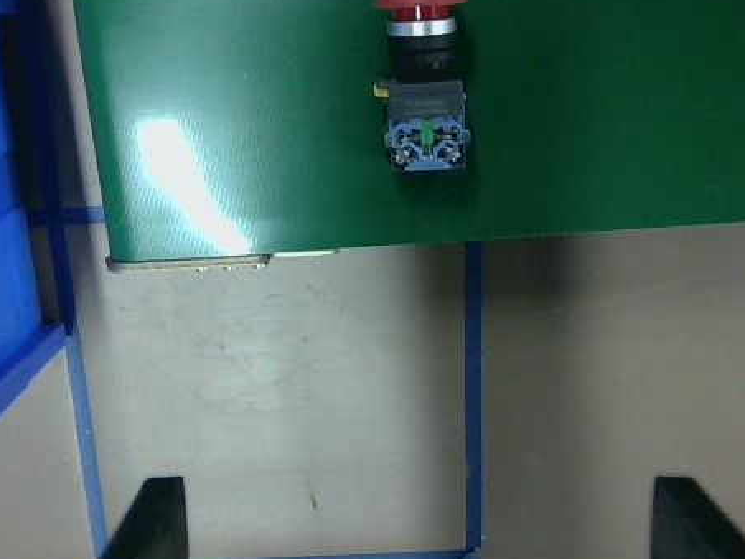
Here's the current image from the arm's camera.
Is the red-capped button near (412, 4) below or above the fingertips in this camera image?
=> above
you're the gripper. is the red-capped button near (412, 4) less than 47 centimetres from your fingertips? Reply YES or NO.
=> YES
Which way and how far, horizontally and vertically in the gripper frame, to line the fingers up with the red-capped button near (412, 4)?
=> 0.6 centimetres right, then 13.0 centimetres up
